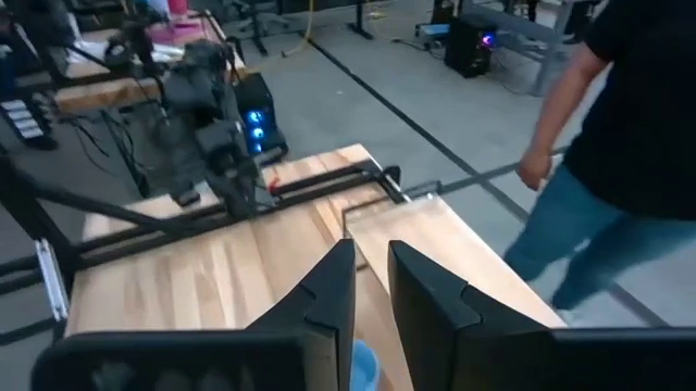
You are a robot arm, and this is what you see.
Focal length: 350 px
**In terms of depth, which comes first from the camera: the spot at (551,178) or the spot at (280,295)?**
The spot at (280,295) sits closer.

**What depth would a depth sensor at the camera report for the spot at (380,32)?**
Its depth is about 4667 mm.

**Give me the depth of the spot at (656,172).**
It's about 812 mm away.

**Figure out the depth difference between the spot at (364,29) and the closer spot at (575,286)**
The spot at (364,29) sits 3426 mm further back.

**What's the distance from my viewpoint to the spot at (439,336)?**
Estimated at 70 mm.

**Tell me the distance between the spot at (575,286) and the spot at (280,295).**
I'd say 1174 mm.

